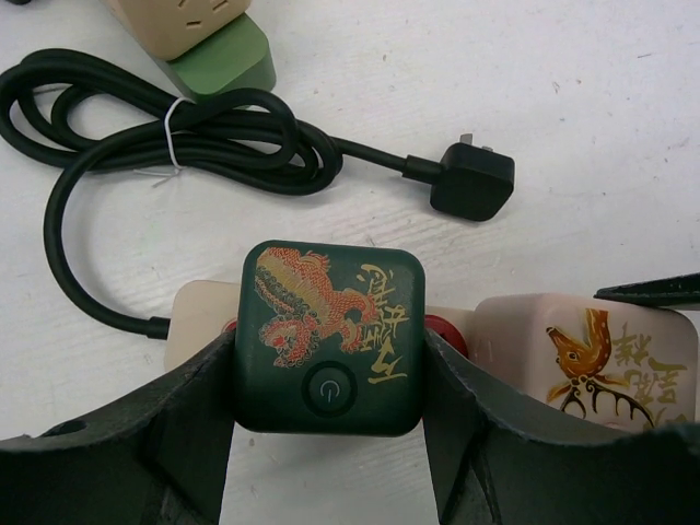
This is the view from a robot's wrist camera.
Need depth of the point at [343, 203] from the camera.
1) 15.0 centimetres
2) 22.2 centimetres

2

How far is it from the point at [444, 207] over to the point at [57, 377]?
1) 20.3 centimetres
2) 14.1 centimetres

1

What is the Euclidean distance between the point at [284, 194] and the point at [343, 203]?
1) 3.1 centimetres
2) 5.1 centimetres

1

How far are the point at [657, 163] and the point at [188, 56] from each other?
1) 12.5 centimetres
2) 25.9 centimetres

2

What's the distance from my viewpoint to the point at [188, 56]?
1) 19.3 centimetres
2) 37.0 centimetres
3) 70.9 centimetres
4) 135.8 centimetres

1

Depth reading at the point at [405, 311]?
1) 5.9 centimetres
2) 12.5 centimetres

2

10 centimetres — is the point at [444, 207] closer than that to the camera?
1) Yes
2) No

2

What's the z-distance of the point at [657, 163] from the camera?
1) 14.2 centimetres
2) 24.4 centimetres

2

